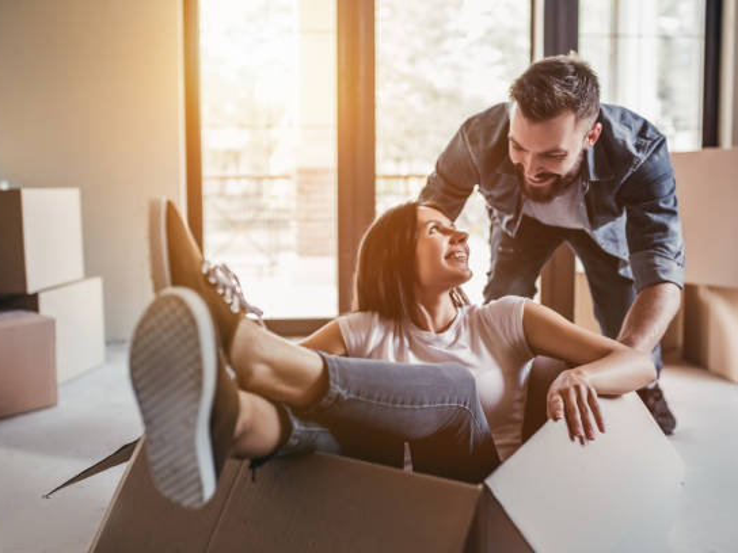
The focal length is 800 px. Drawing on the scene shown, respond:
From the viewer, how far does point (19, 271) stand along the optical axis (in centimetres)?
284

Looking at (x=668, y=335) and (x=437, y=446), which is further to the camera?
(x=668, y=335)

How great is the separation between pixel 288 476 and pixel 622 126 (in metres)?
1.21

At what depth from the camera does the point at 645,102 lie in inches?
150

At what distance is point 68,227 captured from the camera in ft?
10.3

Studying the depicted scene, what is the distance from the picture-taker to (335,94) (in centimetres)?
372

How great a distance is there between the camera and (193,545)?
1315 mm

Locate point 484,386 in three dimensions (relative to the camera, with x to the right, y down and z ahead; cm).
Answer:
(23, 22, 156)

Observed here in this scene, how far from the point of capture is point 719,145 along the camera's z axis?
377cm

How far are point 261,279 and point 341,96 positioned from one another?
0.99m

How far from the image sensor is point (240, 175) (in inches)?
150

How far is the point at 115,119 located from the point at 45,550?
2407mm

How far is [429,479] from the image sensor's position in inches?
43.8

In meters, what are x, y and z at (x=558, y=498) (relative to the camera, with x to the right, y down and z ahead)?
(0.28, 0.33, 1.18)

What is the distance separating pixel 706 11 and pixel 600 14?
0.51 metres

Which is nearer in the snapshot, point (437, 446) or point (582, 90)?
point (437, 446)

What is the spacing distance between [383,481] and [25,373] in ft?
6.19

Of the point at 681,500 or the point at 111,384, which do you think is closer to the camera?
the point at 681,500

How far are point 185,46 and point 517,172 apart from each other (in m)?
2.15

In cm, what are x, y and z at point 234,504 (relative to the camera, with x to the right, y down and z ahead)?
(-22, 37, 130)

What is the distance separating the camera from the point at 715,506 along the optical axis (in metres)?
1.88

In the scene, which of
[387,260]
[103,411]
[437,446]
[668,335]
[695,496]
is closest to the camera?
[437,446]

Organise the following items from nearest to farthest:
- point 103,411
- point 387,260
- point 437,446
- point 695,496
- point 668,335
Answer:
point 437,446, point 387,260, point 695,496, point 103,411, point 668,335
